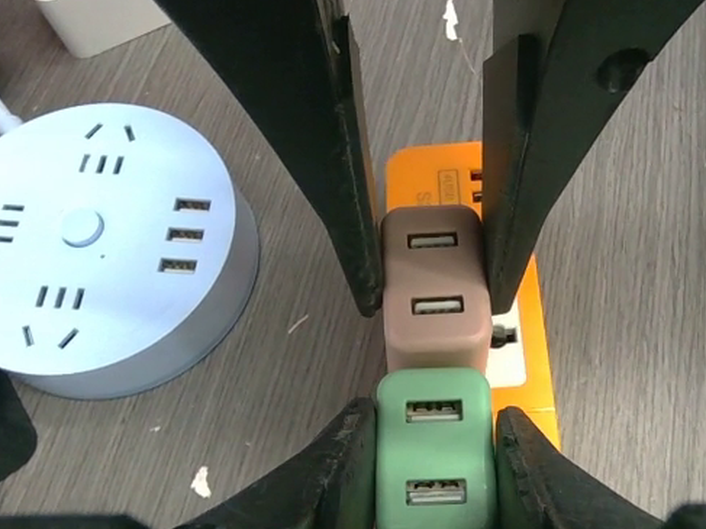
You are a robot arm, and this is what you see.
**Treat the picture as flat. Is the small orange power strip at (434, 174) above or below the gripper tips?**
above

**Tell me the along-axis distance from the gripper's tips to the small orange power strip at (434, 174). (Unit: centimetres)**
10.4

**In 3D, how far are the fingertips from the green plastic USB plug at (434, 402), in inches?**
0.6

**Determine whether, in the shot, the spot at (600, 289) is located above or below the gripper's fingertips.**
above

